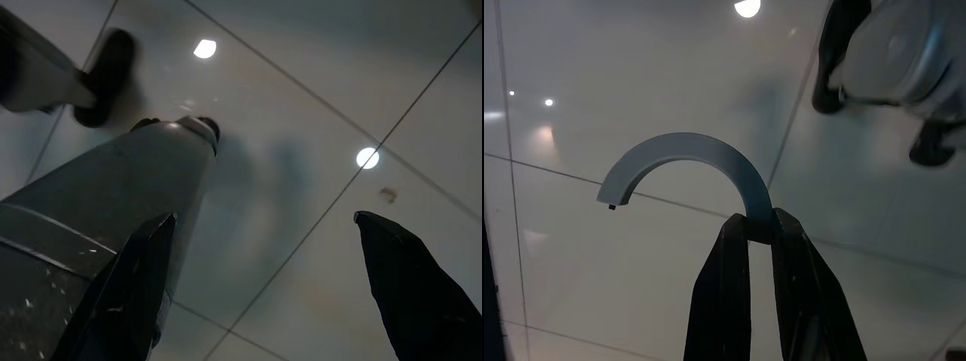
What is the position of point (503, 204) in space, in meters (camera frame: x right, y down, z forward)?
(-0.528, 0.056, 0.709)

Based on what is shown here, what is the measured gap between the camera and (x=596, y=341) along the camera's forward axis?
2.899 feet

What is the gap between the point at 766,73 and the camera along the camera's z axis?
0.552 m

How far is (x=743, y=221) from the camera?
98mm

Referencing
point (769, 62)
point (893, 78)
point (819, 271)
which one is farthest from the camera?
point (769, 62)

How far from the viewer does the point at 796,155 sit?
60.6 centimetres

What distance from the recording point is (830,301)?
71 mm

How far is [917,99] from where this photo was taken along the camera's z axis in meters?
0.214

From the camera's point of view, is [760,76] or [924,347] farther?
[924,347]

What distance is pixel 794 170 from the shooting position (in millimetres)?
616

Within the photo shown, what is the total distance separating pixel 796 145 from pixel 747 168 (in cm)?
51.7

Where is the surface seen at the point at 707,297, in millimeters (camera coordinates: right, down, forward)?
(-5, 27, 72)

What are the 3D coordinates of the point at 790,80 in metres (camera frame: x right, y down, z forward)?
(0.112, -0.184, 0.556)

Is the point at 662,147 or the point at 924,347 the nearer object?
the point at 662,147

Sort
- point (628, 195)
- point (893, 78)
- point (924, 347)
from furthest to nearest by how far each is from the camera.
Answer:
point (924, 347), point (893, 78), point (628, 195)

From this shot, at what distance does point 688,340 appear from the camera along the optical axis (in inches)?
2.54

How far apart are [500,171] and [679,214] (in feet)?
1.358

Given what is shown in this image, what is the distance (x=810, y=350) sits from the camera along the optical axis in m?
0.068

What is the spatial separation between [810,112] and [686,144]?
519 mm

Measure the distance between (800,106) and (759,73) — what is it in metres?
0.099

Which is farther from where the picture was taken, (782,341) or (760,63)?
(760,63)

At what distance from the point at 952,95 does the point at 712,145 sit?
0.633ft
